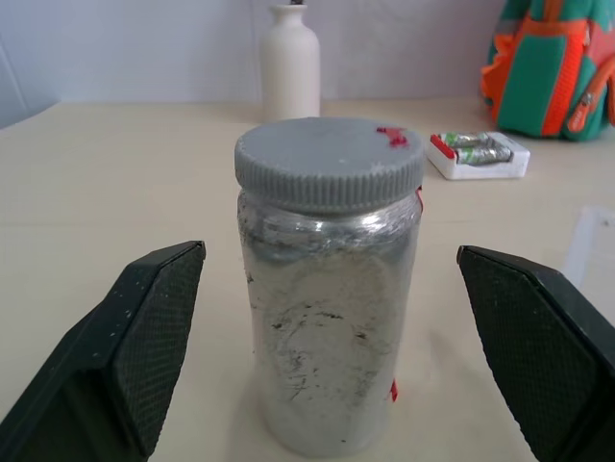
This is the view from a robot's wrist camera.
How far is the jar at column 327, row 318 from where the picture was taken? Roughly 90 mm from the viewpoint.
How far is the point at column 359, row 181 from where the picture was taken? Roughly 71 mm from the viewpoint.
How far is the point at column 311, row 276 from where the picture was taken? Roughly 83 mm from the viewpoint.
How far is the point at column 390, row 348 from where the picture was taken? Roughly 106 mm from the viewpoint.
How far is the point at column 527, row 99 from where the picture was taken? Roughly 416 mm from the viewpoint.
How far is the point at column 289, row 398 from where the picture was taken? Roughly 111 mm from the viewpoint.
